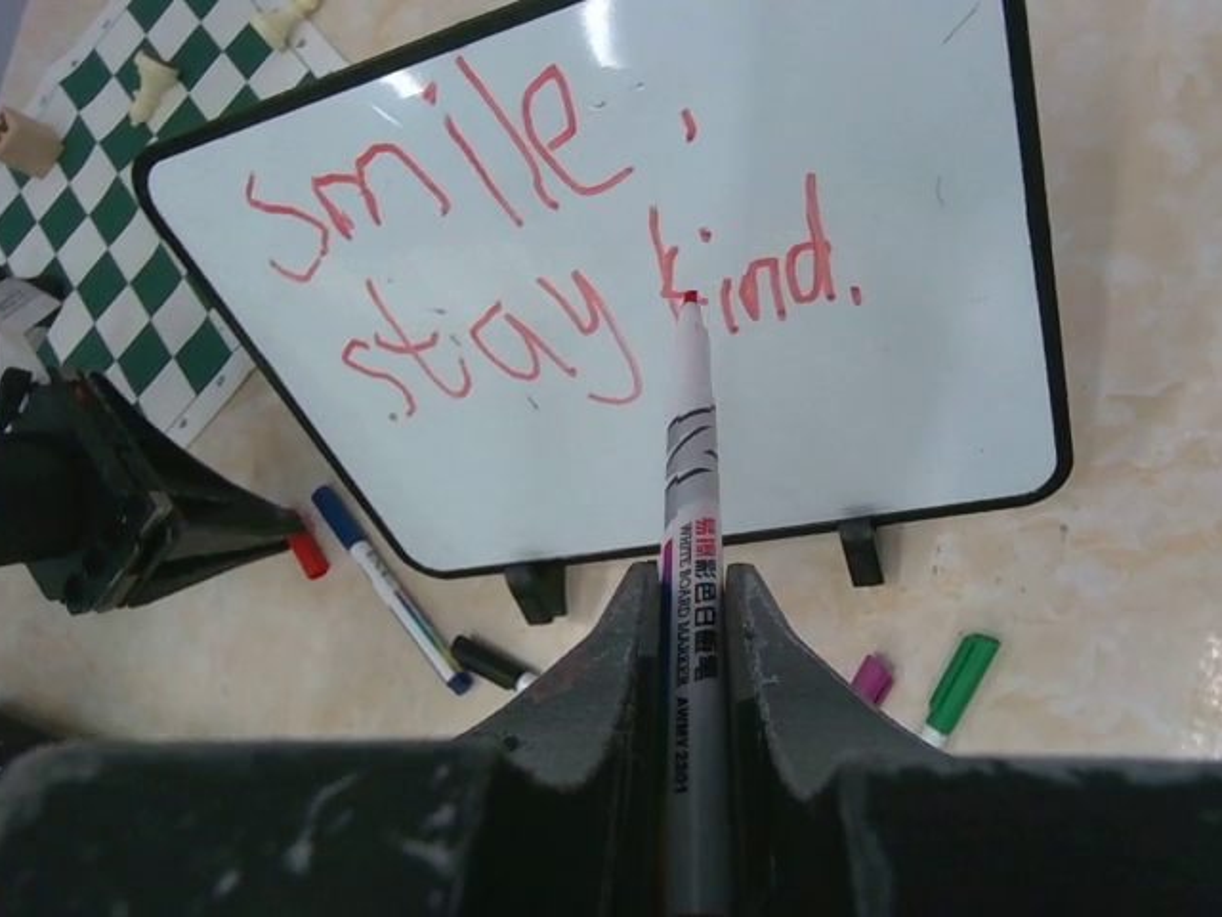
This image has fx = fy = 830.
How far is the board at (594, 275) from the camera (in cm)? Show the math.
True span ~ 29.8 cm
Endpoints: (231, 321), (1045, 220)
Span in pixels = sqrt((1045 - 231)**2 + (321 - 220)**2) = 820 px
Distance = focal length * true span / span in pixels = 830 * 29.8 / 820 = 30.2 cm
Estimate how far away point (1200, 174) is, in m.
0.33
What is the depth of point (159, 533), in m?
0.36
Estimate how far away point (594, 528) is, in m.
0.36
